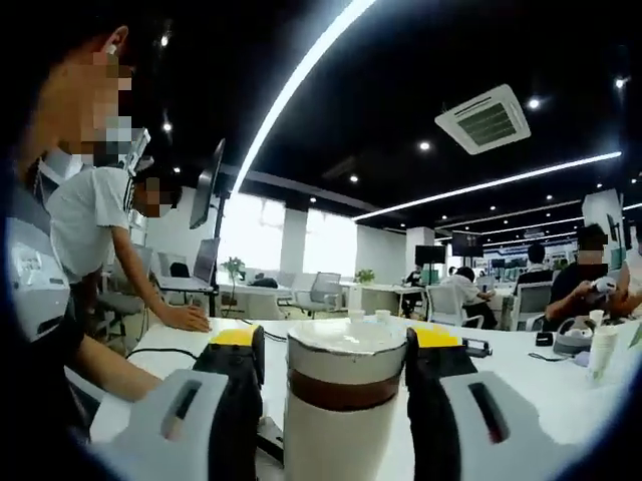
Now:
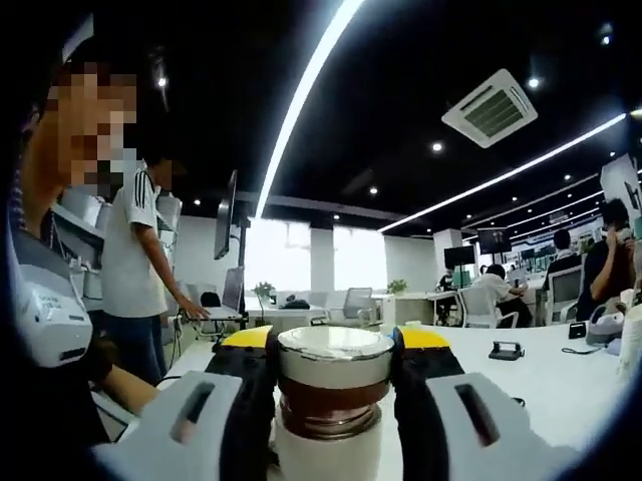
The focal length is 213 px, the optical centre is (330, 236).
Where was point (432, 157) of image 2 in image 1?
[418, 155]
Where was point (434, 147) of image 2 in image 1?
[422, 146]
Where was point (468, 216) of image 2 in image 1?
[444, 218]
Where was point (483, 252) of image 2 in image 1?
[454, 253]
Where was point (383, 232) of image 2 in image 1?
[357, 221]
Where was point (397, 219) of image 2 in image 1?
[373, 210]
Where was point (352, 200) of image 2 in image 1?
[331, 186]
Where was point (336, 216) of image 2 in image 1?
[313, 199]
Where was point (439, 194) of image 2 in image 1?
[419, 192]
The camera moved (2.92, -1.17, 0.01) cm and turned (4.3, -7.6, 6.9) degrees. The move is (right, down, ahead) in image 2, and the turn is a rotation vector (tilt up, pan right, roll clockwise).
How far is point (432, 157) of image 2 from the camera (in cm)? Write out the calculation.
Same point in image 1: (418, 155)
Lens distortion: too large to triangulate
Estimated depth ~ 297.2 cm
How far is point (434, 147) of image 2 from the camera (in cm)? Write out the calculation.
Same point in image 1: (422, 146)
Lens distortion: too large to triangulate
Estimated depth ~ 271.3 cm
